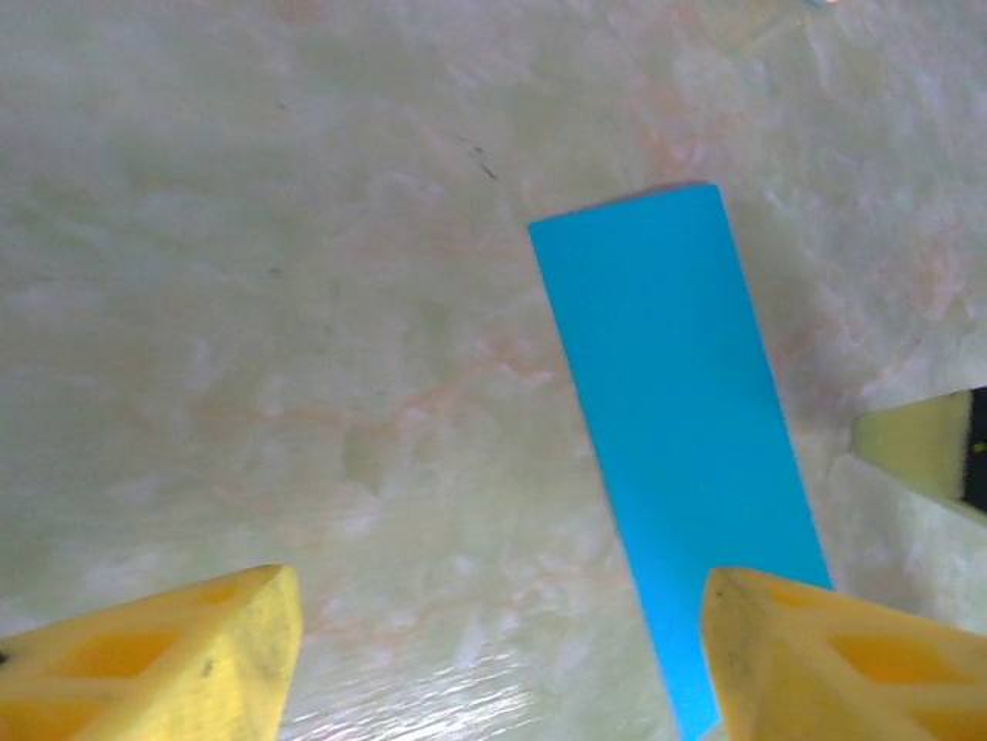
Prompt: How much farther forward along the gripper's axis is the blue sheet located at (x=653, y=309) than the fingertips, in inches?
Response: 5.8 in.

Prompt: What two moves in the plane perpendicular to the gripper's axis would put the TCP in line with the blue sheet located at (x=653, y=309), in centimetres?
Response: 5.7 cm to the right, 2.1 cm down.

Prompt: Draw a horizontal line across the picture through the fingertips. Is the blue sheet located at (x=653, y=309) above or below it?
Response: Above.

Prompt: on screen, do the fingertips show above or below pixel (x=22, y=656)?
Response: Above.

